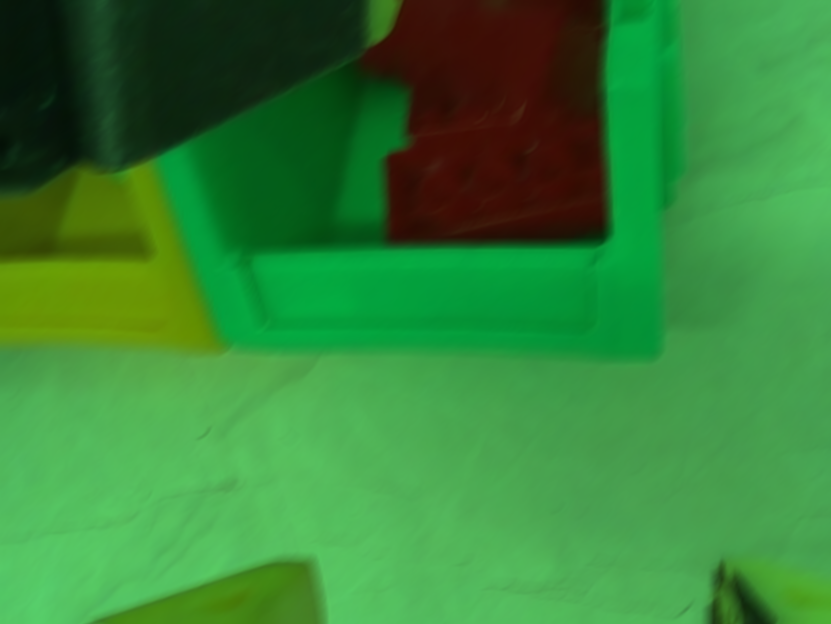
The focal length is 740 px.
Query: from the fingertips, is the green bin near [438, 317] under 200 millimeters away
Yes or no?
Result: yes
